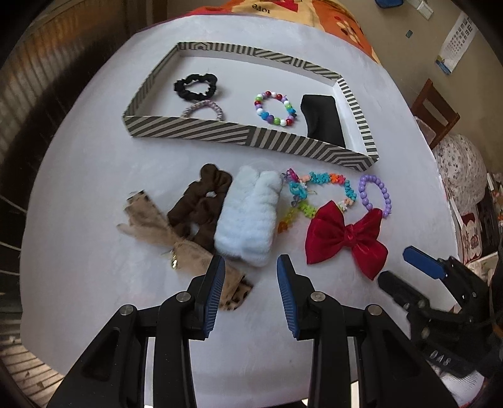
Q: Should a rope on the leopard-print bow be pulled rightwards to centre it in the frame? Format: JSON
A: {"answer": "yes"}
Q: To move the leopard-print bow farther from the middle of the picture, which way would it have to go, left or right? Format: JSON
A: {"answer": "left"}
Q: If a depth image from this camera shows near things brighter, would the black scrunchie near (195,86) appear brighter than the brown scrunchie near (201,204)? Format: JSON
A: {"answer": "no"}
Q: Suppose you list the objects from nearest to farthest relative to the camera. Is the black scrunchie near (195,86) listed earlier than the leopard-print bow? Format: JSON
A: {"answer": "no"}
